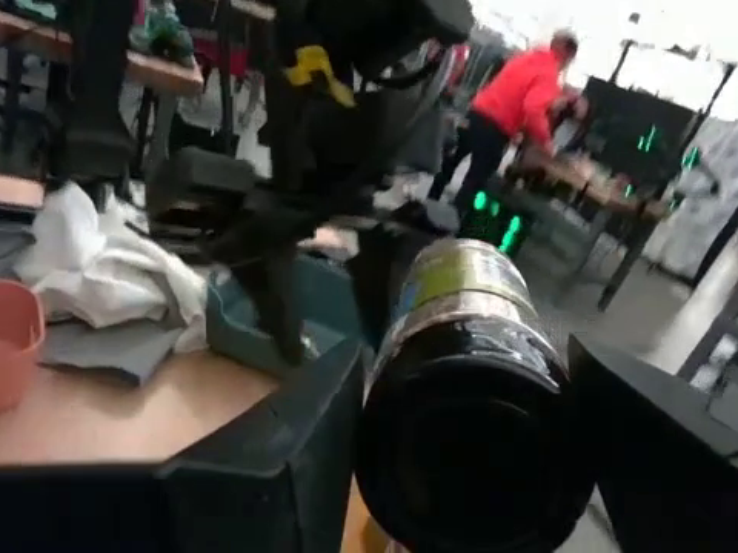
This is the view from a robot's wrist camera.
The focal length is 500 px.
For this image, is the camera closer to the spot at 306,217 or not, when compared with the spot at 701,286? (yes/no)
Yes
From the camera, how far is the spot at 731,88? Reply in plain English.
The depth of the spot at 731,88 is 3.91 m.
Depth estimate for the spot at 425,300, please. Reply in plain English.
Judging by eye, the spot at 425,300 is 0.12 m from the camera.
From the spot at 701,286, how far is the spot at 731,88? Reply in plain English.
The Euclidean distance from the spot at 701,286 to the spot at 731,88 measures 1.74 m.
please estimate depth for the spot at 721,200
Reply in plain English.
Looking through the camera, the spot at 721,200 is about 4.15 m away.
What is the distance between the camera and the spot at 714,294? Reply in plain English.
The spot at 714,294 is at a depth of 4.28 m.
